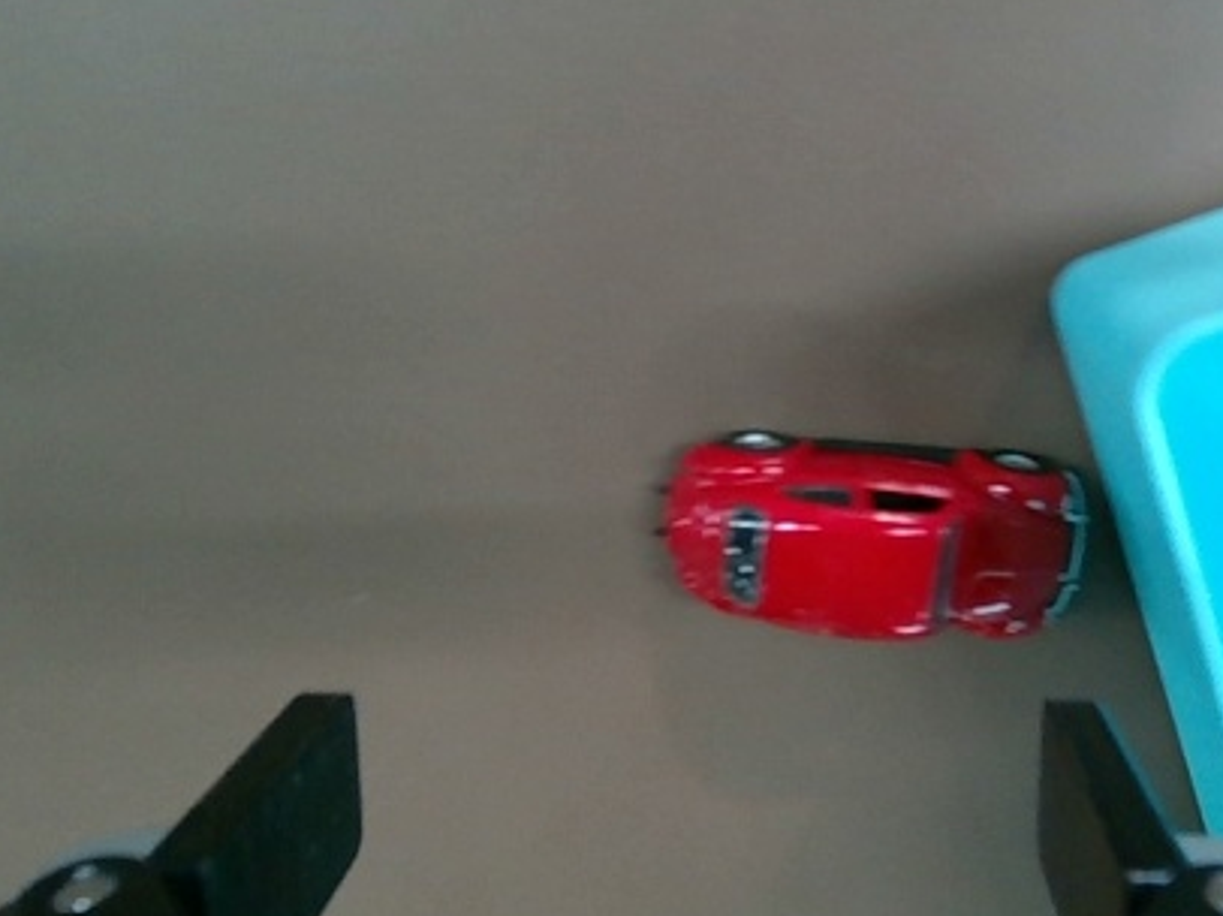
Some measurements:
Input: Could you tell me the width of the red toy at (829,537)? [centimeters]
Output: Maybe 4.9 centimeters.
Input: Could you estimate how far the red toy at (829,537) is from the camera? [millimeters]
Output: Estimated at 289 millimeters.
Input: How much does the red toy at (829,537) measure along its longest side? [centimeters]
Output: It comes to about 10.9 centimeters.
